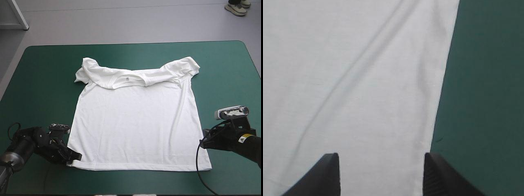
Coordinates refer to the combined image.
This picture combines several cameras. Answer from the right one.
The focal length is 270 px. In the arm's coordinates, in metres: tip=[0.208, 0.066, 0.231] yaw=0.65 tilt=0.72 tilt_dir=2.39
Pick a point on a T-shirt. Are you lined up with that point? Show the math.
T-shirt: pixel (311, 63)
Going straight down, the gripper lands at: (399, 188)
Gap right in the image ≈ -0.100 m
Gap up in the image ≈ 0.135 m
Image right, in the arm's axes = (cos(yaw), sin(yaw)) = (cos(0.65), sin(0.65)) = (0.796, 0.605)
Image up, in the arm's axes = (-sin(yaw), cos(yaw)) = (-0.605, 0.796)
Move = gap right × image right + gap up × image up = -0.100 × (0.796, 0.605) + 0.135 × (-0.605, 0.796) = (-0.161, 0.047) m
Goal = tip + move = (0.208, 0.066) + (-0.161, 0.047) = (0.047, 0.113) m
Length of the move = √((-0.161)² + 0.047²) = 0.168 m
Lined up (within 0.02 m)? 0.168 ≥ 0.02, so no
